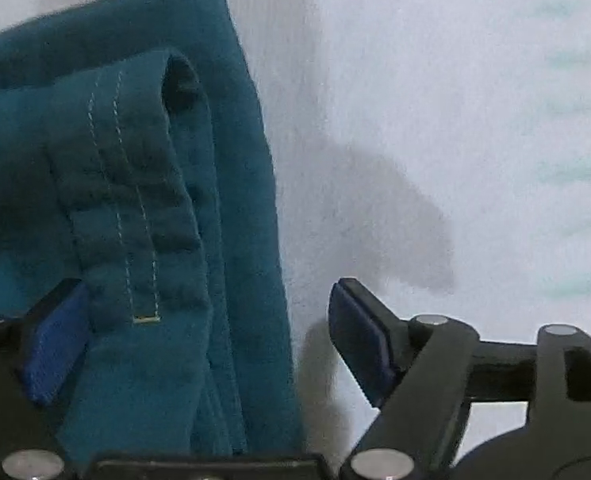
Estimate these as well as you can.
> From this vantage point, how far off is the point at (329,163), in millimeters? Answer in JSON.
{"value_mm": 169}
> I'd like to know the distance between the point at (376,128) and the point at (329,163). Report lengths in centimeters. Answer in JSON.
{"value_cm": 1.7}
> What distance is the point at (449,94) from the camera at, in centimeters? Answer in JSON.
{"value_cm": 16.9}
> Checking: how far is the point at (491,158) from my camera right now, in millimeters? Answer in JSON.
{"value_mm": 162}
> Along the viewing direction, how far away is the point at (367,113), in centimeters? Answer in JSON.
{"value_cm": 17.1}
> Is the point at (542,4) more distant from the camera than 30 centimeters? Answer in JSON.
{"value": false}
